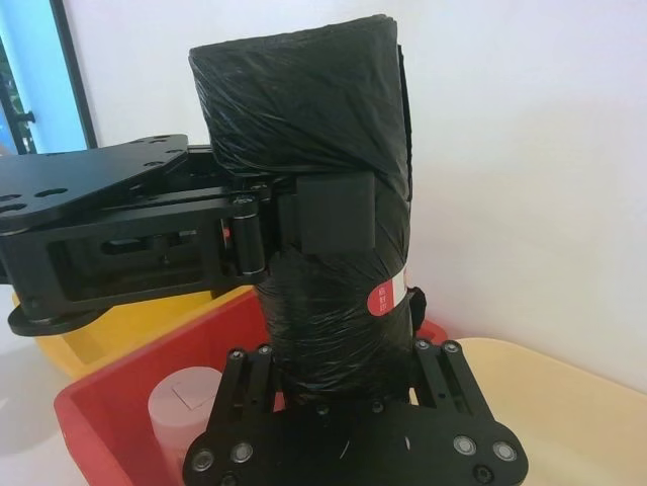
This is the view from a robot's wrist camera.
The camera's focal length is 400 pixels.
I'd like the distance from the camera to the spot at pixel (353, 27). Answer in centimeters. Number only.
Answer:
8.0
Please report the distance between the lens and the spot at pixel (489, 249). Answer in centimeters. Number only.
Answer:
29.9
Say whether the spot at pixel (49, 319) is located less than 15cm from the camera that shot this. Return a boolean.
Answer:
true
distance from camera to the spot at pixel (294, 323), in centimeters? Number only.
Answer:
11.8
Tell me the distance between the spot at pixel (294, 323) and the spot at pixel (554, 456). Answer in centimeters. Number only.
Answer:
27.6
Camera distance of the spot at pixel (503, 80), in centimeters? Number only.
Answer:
25.3
